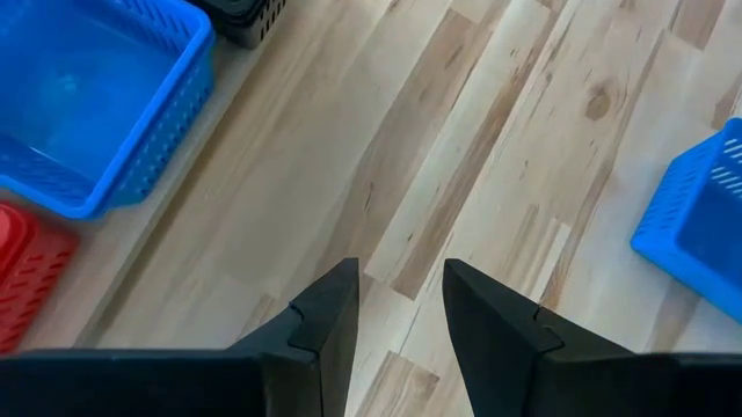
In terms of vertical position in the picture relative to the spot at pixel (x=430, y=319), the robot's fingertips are further up.
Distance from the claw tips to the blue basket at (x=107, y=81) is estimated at 241 mm.
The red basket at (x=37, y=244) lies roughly 181 mm from the fingertips.
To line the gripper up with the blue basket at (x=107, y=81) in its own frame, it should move 179 mm to the left and 53 mm up.
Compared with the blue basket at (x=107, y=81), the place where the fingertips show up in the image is lower.
